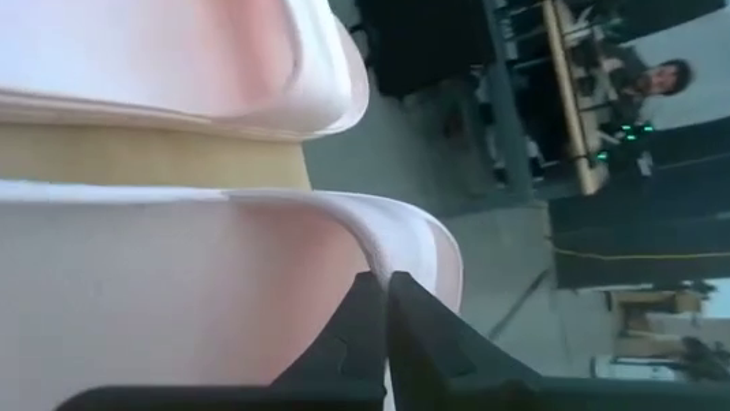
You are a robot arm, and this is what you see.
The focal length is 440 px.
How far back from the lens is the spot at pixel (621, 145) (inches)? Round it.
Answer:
Roughly 97 in from the viewpoint.
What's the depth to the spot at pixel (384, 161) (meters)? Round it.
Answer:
About 2.27 m from the camera.
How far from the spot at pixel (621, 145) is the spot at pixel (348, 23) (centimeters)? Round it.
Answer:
approx 162 cm
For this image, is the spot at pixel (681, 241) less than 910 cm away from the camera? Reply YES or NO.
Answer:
YES
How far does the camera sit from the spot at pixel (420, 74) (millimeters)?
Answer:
2239 mm, roughly.
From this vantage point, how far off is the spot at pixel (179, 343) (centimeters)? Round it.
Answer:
16 cm.
